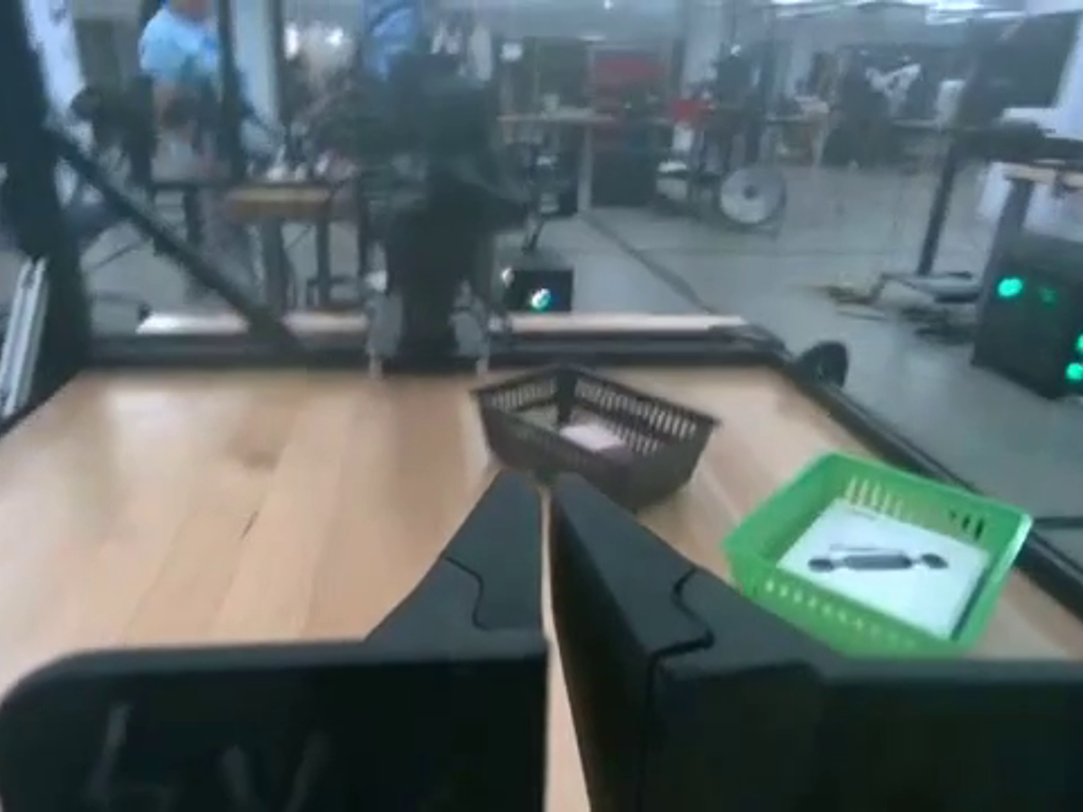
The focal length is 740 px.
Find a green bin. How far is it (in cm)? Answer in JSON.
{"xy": [885, 492], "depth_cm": 45.2}
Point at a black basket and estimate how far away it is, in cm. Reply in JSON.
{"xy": [560, 395], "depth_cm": 61.3}
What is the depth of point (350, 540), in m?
0.469
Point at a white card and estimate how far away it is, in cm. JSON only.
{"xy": [901, 567], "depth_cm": 39.6}
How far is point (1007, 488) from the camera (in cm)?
237.9
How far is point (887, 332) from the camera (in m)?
4.014
